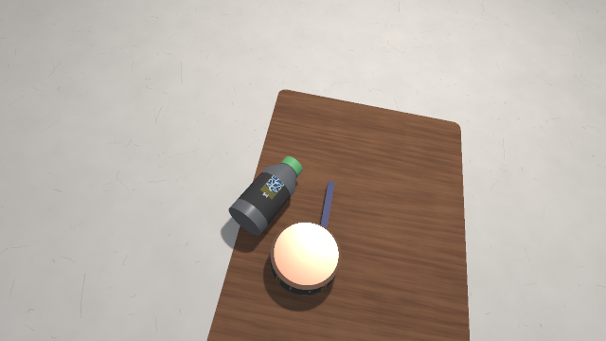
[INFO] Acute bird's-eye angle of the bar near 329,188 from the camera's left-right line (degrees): 79°
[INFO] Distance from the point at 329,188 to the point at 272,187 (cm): 9 centimetres
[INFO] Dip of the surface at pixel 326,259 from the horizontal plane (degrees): 0°
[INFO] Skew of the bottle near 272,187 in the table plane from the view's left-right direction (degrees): 55°
